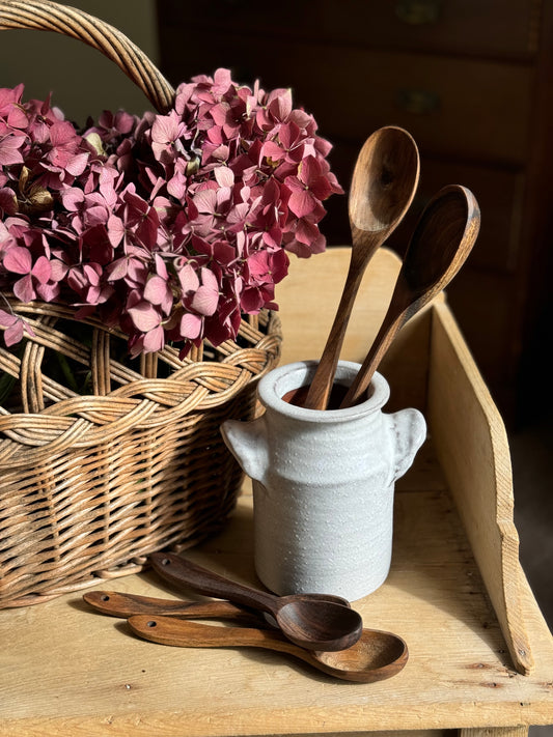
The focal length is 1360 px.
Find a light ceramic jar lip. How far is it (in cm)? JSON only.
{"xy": [303, 377], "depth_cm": 97.9}
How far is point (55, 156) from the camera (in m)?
0.892
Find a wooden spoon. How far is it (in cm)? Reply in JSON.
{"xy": [368, 231], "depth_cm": 95.6}
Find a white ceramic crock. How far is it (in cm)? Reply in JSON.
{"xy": [323, 484], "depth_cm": 91.6}
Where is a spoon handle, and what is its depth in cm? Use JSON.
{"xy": [211, 635], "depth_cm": 92.4}
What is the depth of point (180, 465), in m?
0.988
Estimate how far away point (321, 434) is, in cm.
91.0
